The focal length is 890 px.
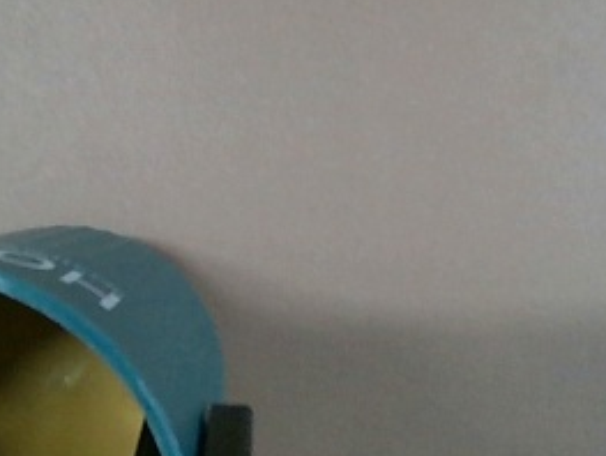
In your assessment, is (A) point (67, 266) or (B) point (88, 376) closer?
(A) point (67, 266)

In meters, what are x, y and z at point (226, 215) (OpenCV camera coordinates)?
(-0.020, -0.004, 0.229)

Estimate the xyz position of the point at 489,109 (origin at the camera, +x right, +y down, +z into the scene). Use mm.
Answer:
(48, -31, 231)

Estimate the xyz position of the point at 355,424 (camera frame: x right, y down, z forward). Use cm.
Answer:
(1.3, 4.9, 23.4)

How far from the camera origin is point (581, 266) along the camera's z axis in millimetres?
234

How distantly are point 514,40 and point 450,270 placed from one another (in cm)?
6.2

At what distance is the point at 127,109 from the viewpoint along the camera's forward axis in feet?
0.744

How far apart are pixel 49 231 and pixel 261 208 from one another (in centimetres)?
5.3

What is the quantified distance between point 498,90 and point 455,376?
74mm

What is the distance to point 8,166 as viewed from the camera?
0.742 ft

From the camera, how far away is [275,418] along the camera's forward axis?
23.3 cm

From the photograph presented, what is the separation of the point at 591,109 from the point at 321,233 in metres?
0.077

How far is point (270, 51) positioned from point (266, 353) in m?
0.077

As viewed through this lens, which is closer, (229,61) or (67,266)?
(67,266)

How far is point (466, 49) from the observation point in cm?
23.0

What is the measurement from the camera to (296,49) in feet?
0.748

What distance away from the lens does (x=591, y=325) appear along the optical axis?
23.5 centimetres

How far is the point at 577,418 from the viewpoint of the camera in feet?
0.774

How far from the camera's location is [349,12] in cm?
22.8

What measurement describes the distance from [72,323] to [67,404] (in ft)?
0.335
